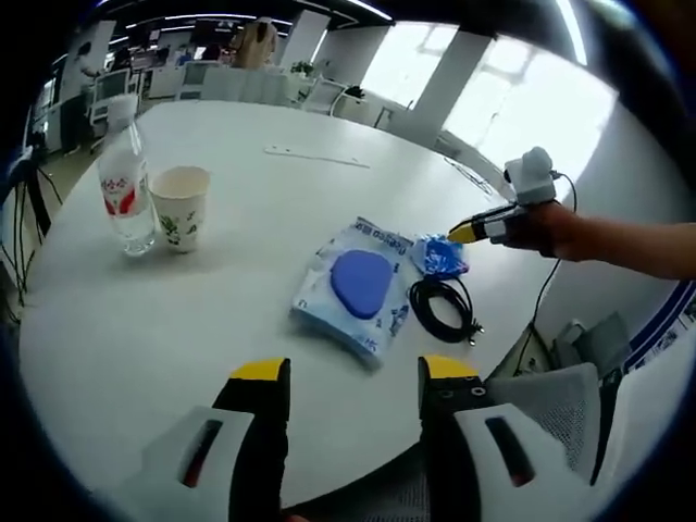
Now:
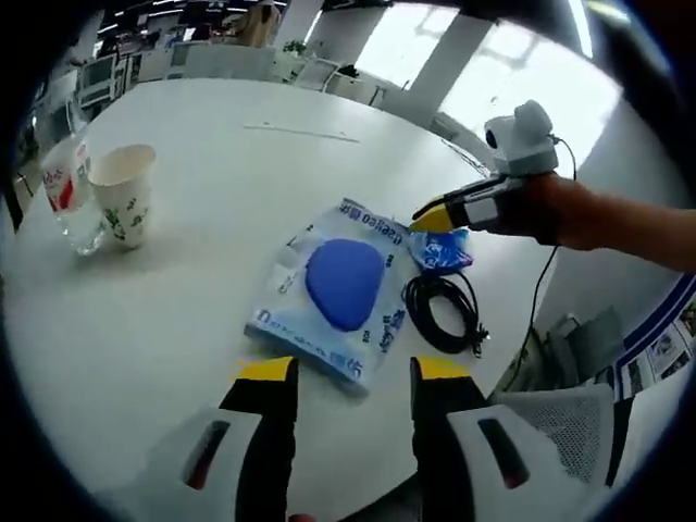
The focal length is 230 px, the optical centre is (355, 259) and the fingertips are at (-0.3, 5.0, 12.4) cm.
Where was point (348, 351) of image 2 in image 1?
[365, 333]
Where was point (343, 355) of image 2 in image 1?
[361, 335]
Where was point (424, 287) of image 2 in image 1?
[425, 289]
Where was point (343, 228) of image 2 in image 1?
[358, 242]
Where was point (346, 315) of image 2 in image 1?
[362, 307]
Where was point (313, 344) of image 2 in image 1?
[337, 327]
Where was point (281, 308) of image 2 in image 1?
[312, 301]
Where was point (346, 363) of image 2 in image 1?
[364, 342]
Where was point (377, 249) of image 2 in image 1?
[386, 258]
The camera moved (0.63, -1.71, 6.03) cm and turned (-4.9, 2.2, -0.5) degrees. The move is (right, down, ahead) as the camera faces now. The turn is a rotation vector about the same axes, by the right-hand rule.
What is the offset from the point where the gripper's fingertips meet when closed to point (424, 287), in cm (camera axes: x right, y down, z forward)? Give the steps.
In image 1: (425, 289)
Lens distortion: small
With the camera's turn undone = (425, 289) rotated by (4.9, -2.2, 0.5) degrees = (415, 270)
Parallax in y = 270 - 287 = -17 px
Pixels from centre = 270 - 259 = 11 px
Depth = (focal length * move down - pixels from centre * move ahead) / parallax = (230 * (-1.71) - 11 * 6.03) / (-17) = (-393.3 - 66.33) / (-17) = -459.63 / (-17) = 27.0 cm
Right of the camera ~ 8.5 cm
Down from the camera ~ 3.4 cm
From the fingertips = (right, down, depth) - fingertips = (8.5, 3.4, 27.0) - (-0.3, 5.0, 12.4) = (8.8, -1.6, 14.6) cm
Between the fingers? no
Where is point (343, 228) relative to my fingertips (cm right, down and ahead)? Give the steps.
In image 1: (358, 242)
Lens distortion: small
With the camera's turn undone = (358, 242) rotated by (4.9, -2.2, 0.5) degrees = (349, 222)
Parallax in x = 349 - 343 = 6 px, too small to triangulate
Depth ~ 26.6 cm
Right of the camera = (x - centre x) * depth / focal length = (343 - 355) * 26.6 / 230 = -1.4 cm
Down from the camera = (y - centre y) * depth / focal length = (228 - 259) * 26.6 / 230 = -3.6 cm
From the fingertips = (right, down, depth) - fingertips = (-1.4, -3.6, 26.6) - (-0.3, 5.0, 12.4) = (-1.1, -8.6, 14.2) cm
Between the fingers? no
